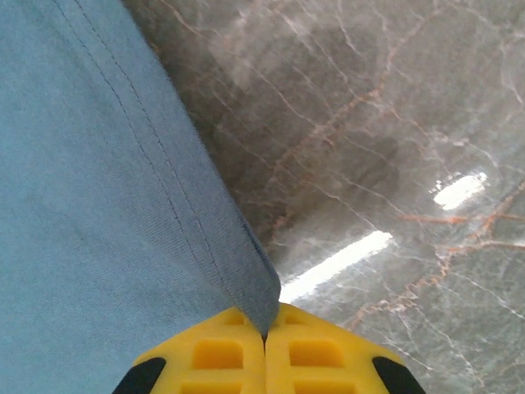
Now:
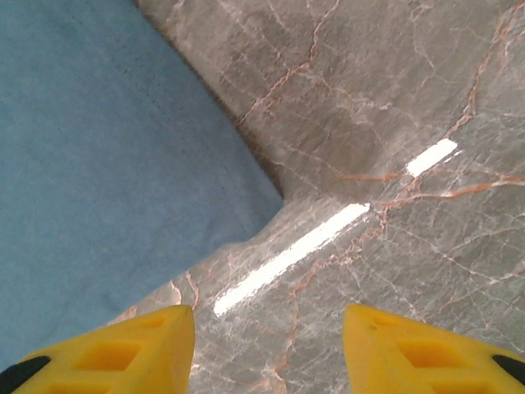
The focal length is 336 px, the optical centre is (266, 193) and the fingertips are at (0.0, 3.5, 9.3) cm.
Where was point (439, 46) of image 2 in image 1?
out of view
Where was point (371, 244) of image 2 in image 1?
[428, 291]
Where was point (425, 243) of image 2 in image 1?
[491, 295]
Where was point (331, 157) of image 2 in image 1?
[393, 194]
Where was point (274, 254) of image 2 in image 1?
[317, 294]
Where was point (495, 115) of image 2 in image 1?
out of view
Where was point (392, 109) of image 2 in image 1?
[468, 146]
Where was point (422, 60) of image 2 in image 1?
[509, 94]
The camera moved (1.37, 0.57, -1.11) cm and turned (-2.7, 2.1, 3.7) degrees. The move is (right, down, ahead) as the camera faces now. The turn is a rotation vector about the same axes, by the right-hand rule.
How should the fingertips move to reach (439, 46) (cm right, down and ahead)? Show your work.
Same point in image 1: out of view, so can't triangulate
Depth by eye: about 10.5 cm
Right of the camera = (x - centre x) * depth / focal length = (439 - 266) * 10.5 / 336 = 5.4 cm
Down from the camera = (y - centre y) * depth / focal length = (46 - 193) * 10.5 / 336 = -4.6 cm
From the fingertips = (right, down, depth) - fingertips = (5.4, -4.6, 10.5) - (0.0, 3.5, 9.3) = (5.4, -8.1, 1.2) cm
Would the fingertips close on that exact spot? no
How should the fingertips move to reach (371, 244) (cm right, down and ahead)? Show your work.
Same point in image 1: (428, 291)
Lens distortion: small
Corrected for the turn = (428, 291) rotated by (2.7, -2.1, -3.7) degrees = (417, 263)
Shift in x = 417 - 371 = 46 px
Pixels from centre = 417 - 266 = 151 px
Depth = (focal length * move right - pixels from centre * move ahead) / shift = (336 * 1.37 - 151 * (-1.11)) / 46 = (460.32 - (-167.61)) / 46 = 627.93 / 46 = 13.7 cm
Right of the camera = (x - centre x) * depth / focal length = (371 - 266) * 13.7 / 336 = 4.3 cm
Down from the camera = (y - centre y) * depth / focal length = (244 - 193) * 13.7 / 336 = 2.1 cm
From the fingertips = (right, down, depth) - fingertips = (4.3, 2.1, 13.7) - (0.0, 3.5, 9.3) = (4.3, -1.4, 4.4) cm
Would the fingertips close on that exact spot? no
